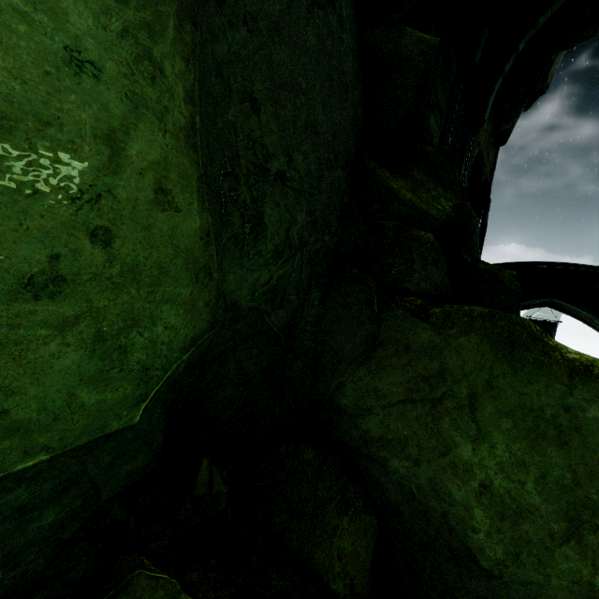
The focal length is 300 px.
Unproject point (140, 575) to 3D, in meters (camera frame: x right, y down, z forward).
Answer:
(-1.08, 1.88, 2.05)

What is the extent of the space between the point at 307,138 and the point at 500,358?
3309mm

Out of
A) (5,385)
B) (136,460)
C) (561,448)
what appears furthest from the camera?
(561,448)

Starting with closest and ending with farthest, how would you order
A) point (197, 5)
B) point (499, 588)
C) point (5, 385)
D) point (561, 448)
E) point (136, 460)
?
point (5, 385)
point (197, 5)
point (136, 460)
point (499, 588)
point (561, 448)

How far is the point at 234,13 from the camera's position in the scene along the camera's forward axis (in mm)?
2555

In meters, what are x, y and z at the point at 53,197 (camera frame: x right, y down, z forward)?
(-0.97, -0.40, 1.18)

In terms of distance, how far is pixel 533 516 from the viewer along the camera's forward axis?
2715 mm

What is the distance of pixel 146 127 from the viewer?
1.36 metres

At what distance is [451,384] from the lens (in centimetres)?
325

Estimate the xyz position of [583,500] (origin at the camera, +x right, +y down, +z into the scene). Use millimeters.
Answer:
(2614, 1847, 2756)

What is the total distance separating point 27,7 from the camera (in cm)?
99

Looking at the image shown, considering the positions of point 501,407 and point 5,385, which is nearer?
point 5,385

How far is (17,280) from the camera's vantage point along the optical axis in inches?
47.4

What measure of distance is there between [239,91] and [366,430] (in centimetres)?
362

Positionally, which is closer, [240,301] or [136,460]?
[136,460]

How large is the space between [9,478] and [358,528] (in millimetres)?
2762

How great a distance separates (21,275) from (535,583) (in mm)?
4288

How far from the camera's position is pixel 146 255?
1.57 m

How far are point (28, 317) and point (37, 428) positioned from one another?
525mm

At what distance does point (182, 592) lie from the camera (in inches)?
79.7

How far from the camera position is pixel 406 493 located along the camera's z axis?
10.0 ft

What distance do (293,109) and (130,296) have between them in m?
2.70

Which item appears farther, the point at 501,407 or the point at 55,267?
the point at 501,407
